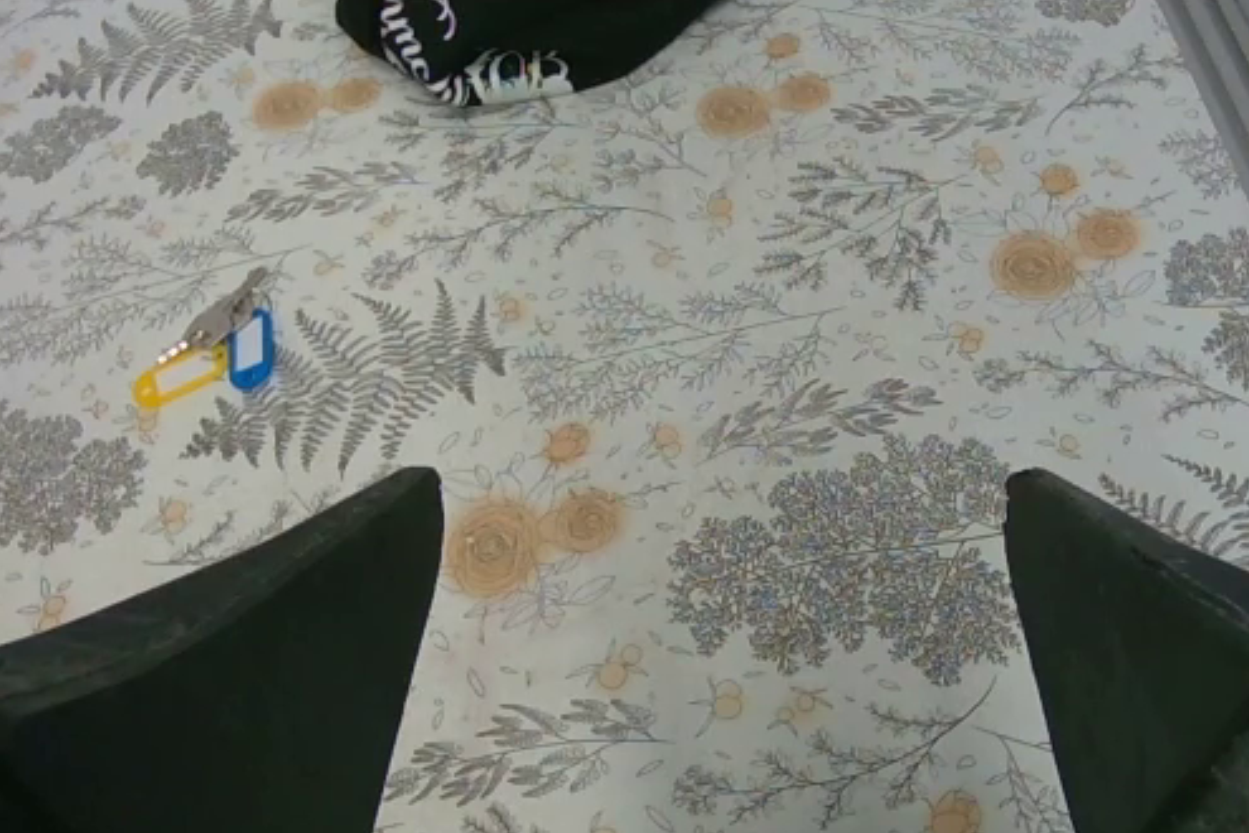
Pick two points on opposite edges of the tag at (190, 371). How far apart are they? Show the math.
Physical size ≈ 4.8 cm
Edge pixels: (135, 396), (227, 355)
Size in pixels = √((227 - 135)² + (396 - 355)²) = 101 px
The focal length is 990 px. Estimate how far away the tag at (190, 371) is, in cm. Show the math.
Depth = focal length × physical size / size in pixels = 990 × 4.8 / 101 = 47.0 cm
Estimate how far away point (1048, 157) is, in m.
0.499
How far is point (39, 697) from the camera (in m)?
0.066
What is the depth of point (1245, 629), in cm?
8.5
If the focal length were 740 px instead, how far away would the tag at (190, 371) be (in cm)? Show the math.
Depth = focal length × physical size / size in pixels = 740 × 4.8 / 101 = 35.2 cm
